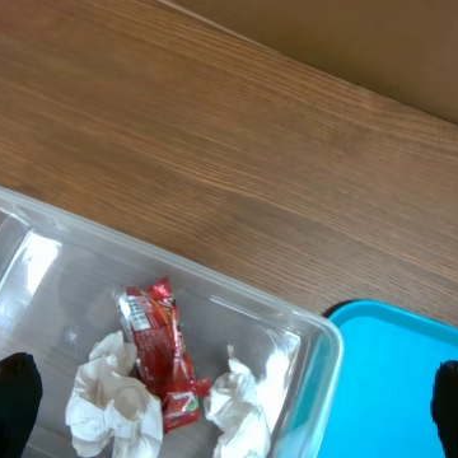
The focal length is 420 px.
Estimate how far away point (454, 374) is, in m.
0.087
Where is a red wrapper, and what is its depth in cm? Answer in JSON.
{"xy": [150, 319], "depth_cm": 36.0}
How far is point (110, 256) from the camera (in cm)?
40.3
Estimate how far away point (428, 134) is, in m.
0.449
